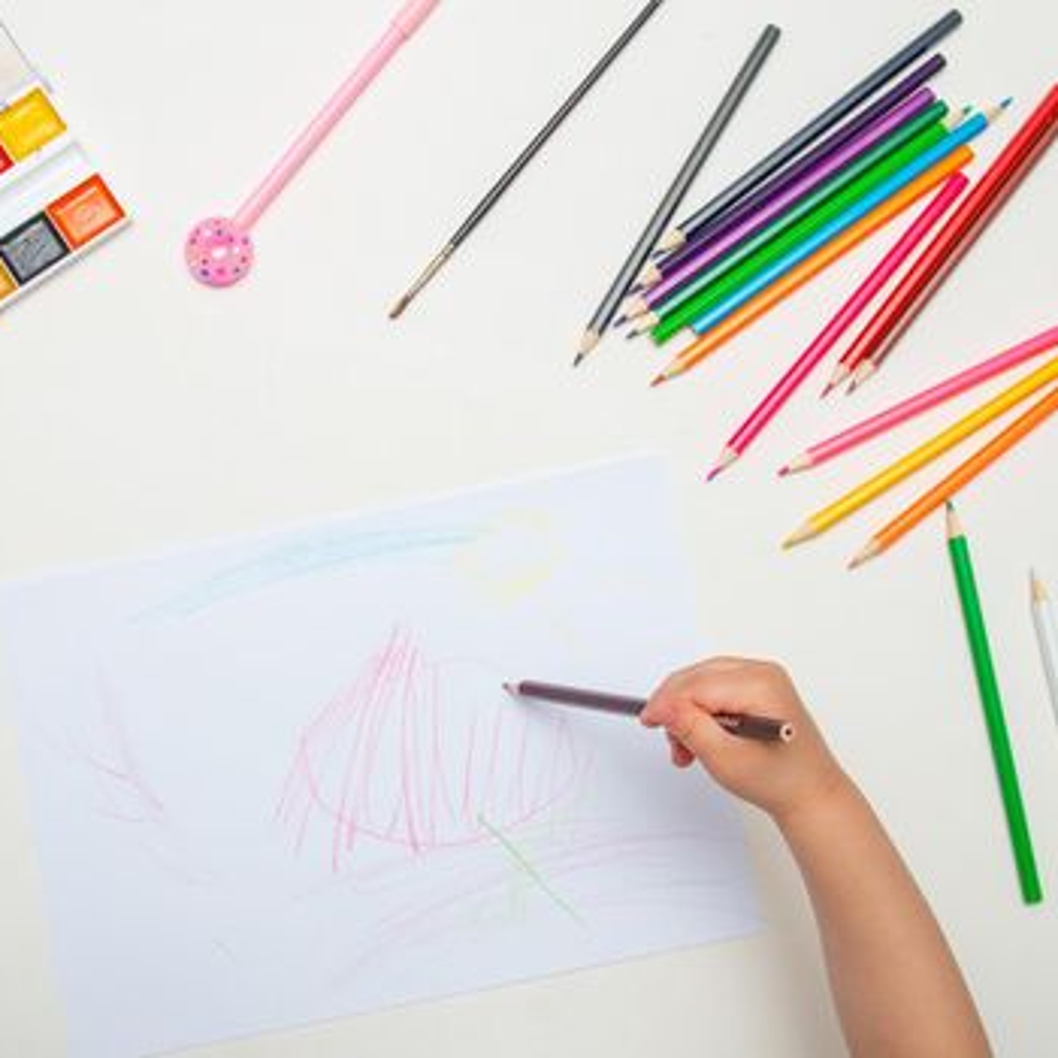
Query: Let's figure out how wide the blue colored pencil seen at (x=847, y=219) is. Measure in mm. Answer in a sentence.
Result: The real-world width of the blue colored pencil seen at (x=847, y=219) is close to 7 mm.
Query: Longest side of the green colored pencil seen at (x=993, y=708) — how long (mm)? Answer in a sentence.
Result: The estimated length of the green colored pencil seen at (x=993, y=708) is 175 mm.
Query: What length does the blue colored pencil seen at (x=847, y=219) have (mm)? Answer in a sentence.
Result: The span of the blue colored pencil seen at (x=847, y=219) along its longest direction is 168 mm.
